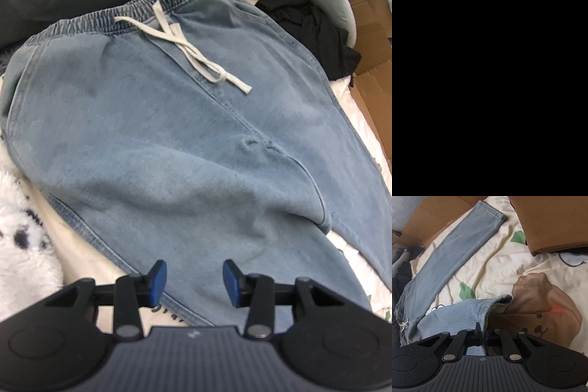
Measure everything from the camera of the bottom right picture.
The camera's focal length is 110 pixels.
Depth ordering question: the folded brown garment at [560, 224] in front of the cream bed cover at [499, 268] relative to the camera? yes
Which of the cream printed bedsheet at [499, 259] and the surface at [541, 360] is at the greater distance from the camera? the cream printed bedsheet at [499, 259]
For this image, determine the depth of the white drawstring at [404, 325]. approx. 62.7 cm
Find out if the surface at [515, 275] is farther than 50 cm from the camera no
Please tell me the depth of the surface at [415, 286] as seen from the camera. approx. 56.8 cm
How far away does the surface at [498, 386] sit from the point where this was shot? approx. 3.6 cm
